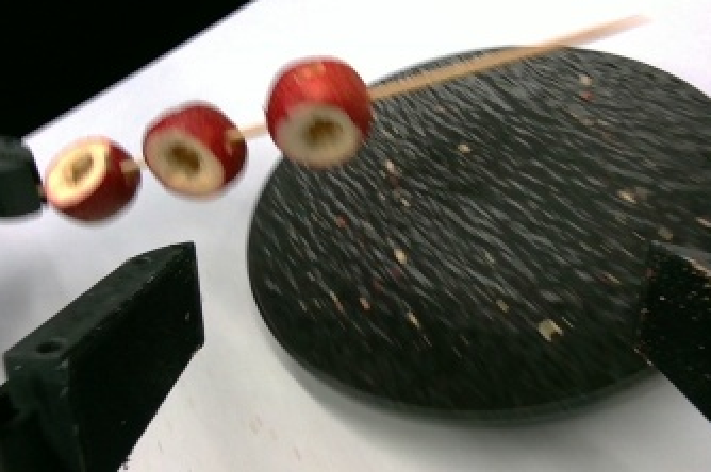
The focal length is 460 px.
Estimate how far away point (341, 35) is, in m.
0.392
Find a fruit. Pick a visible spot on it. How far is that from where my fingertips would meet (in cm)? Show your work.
Where the fingertips would meet: at (410, 243), depth ≈ 11.2 cm
Fruit: at (194, 143), depth ≈ 14.2 cm
Forward = object depth - fingertip depth = 14.2 - 11.2 = 3.0 cm
Right of the fingertips ≈ -6.4 cm
Down from the fingertips ≈ -2.9 cm
Straight-line distance = sqrt(forward^2 + right^2 + down^2) = sqrt(3.0^2 + (-6.4)^2 + (-2.9)^2) = 7.6 cm
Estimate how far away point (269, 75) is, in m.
0.382
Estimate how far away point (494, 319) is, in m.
0.165
